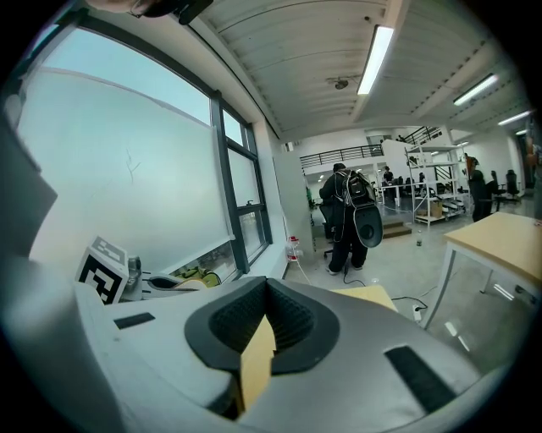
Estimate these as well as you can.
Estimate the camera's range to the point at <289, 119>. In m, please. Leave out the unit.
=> 2.398
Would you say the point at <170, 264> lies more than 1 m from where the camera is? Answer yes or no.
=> no
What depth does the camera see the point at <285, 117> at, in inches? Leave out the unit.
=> 91.8
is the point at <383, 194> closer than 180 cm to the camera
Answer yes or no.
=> no
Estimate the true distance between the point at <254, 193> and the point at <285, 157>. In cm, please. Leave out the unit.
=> 74.9
